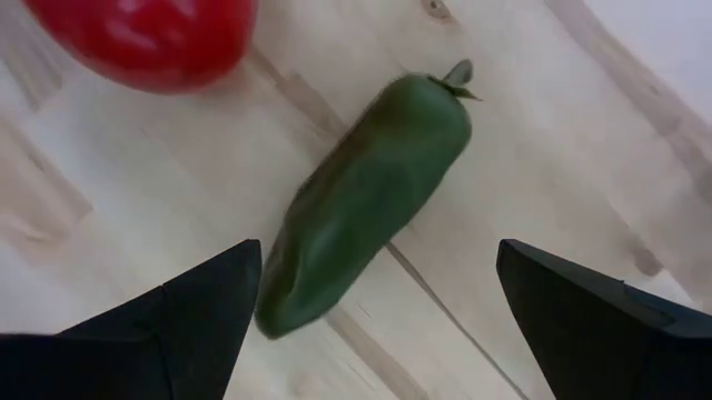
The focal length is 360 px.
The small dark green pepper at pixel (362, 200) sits 1.0 in from the gripper's fingertips.
